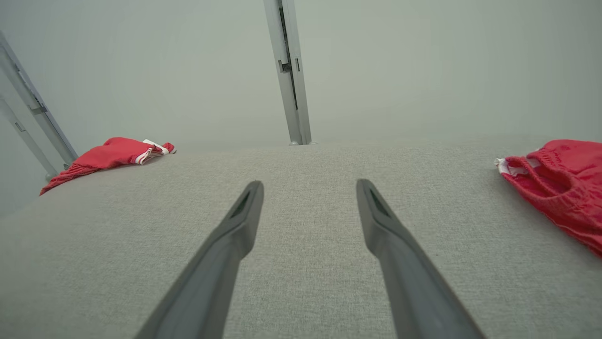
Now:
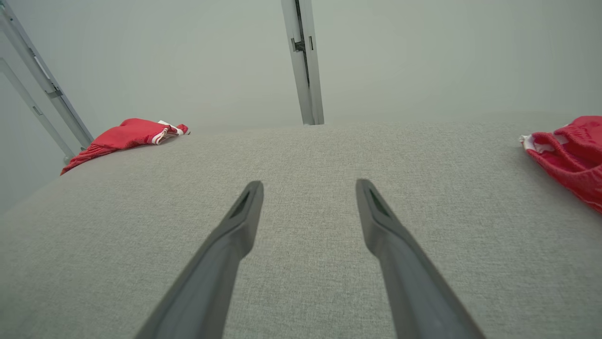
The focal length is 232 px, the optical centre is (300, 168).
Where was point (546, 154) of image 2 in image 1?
[520, 177]
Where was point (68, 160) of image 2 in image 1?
[49, 179]
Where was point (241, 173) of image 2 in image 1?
[224, 196]
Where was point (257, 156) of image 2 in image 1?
[241, 178]
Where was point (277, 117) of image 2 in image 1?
[265, 135]
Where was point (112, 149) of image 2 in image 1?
[94, 168]
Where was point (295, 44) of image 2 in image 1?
[282, 65]
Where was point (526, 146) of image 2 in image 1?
[501, 169]
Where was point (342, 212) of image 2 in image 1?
[323, 237]
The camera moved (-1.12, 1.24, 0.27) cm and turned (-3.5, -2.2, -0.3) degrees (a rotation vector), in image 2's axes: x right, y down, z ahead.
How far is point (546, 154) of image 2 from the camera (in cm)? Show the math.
Same point in image 1: (520, 177)
Lens distortion: too large to triangulate
Depth ≈ 24.9 cm
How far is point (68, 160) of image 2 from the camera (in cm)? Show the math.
Same point in image 1: (49, 179)
Lens distortion: too large to triangulate
Depth ≈ 93.5 cm
